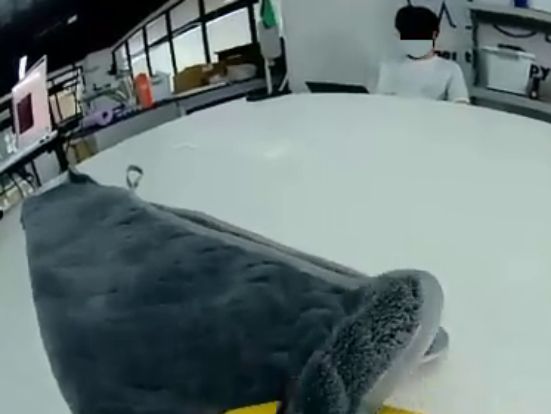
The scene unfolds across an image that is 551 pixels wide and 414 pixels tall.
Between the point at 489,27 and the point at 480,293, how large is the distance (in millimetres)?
2395

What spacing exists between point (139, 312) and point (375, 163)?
289mm

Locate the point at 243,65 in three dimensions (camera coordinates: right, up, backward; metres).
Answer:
(-0.342, 1.333, -2.710)

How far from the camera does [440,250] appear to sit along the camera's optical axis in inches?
7.33

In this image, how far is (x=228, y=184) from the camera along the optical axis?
356 millimetres

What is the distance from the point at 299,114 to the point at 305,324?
61.2 centimetres

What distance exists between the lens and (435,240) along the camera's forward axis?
197 mm

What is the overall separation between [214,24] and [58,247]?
15.226 ft

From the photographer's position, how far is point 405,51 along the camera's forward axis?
4.512 feet

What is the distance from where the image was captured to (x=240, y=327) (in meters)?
0.147

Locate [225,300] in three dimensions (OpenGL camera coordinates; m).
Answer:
(-0.029, -0.051, -0.165)

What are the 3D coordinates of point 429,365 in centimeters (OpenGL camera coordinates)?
(6.9, -7.1, -11.4)

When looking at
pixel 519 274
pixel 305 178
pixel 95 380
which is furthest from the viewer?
pixel 305 178

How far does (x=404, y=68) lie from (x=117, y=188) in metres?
1.480

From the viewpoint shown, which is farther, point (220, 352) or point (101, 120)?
point (101, 120)

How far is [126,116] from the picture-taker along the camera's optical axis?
2.104 m

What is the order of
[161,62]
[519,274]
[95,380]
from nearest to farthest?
[95,380] → [519,274] → [161,62]

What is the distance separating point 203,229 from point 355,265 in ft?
0.398

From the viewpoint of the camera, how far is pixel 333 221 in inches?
9.53

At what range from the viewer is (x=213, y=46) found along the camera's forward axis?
13.561ft

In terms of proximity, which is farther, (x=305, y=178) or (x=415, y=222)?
(x=305, y=178)

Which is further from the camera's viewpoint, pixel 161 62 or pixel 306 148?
pixel 161 62

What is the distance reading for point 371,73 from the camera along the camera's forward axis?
244.6cm
